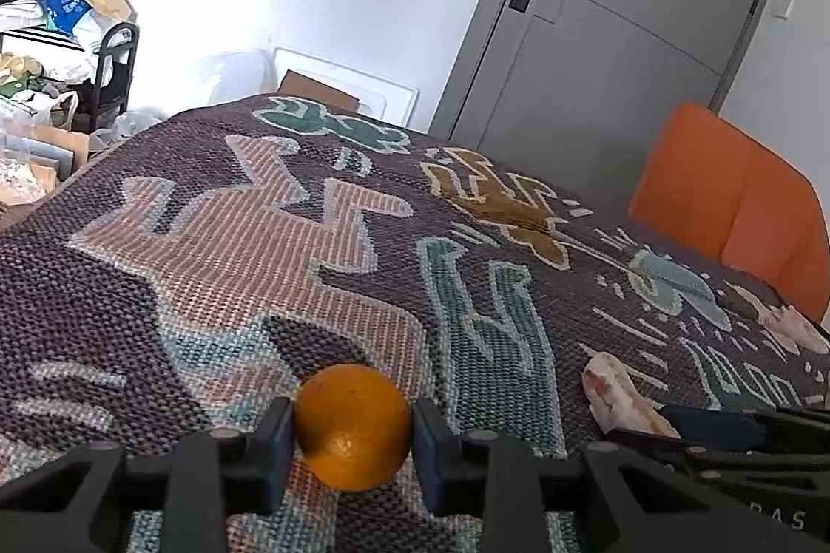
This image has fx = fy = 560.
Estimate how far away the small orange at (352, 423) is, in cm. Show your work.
Real size: about 3.2 cm
Edges: (352, 364), (352, 491)
Size in the image = 491 - 364 = 127 px
Depth = focal length * real size / size in the image = 560 * 3.2 / 127 = 14.1 cm
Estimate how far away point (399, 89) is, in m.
1.587
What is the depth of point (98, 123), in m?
1.524
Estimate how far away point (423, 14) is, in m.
1.477
